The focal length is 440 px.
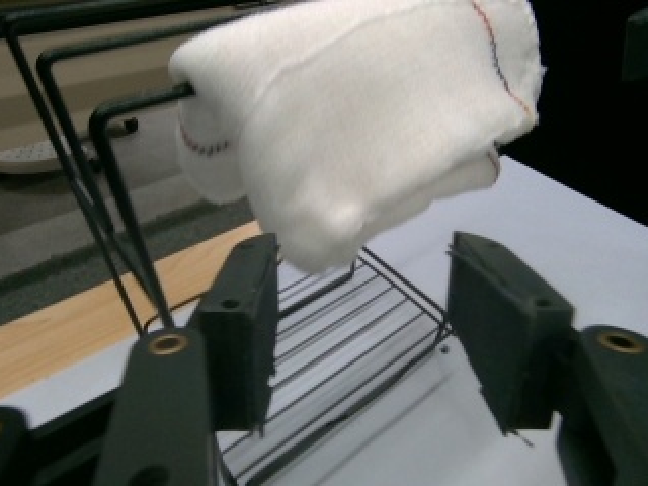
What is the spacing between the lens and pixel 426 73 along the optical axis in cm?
14.8

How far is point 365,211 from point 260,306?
7.1 cm

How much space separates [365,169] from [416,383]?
0.254m

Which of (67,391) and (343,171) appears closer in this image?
(343,171)

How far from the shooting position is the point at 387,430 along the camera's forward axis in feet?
1.048

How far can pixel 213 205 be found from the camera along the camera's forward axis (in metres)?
1.526

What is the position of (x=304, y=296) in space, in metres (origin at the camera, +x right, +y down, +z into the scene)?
(-0.018, 0.050, 0.413)

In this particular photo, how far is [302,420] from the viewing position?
0.323m

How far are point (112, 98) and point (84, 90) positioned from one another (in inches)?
3.03

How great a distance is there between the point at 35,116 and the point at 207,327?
53.40 inches

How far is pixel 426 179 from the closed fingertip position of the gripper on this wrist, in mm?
51

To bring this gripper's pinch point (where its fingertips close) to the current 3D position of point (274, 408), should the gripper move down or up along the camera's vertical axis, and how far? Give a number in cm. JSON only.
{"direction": "down", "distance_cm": 11.6}

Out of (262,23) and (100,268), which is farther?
(100,268)

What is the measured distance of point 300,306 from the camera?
40.3 cm

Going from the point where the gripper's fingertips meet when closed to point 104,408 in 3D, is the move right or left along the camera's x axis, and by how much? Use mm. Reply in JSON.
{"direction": "left", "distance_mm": 42}

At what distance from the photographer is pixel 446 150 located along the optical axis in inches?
5.78

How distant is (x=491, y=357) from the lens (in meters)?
0.082

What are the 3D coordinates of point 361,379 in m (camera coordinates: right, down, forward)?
(0.030, 0.109, 0.350)

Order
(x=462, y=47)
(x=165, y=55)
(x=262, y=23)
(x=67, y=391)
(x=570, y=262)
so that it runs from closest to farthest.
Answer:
(x=262, y=23) < (x=462, y=47) < (x=67, y=391) < (x=570, y=262) < (x=165, y=55)

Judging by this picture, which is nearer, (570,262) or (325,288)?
(325,288)

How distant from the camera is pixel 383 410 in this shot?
0.331m

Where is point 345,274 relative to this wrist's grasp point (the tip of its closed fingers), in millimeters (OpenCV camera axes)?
(13, 24, 323)

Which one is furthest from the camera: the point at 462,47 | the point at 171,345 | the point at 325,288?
the point at 325,288

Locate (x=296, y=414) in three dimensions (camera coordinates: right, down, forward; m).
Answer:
(-0.020, 0.127, 0.326)

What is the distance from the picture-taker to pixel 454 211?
52.6cm

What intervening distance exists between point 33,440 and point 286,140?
0.097 meters

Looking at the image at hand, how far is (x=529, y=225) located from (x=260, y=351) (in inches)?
19.48
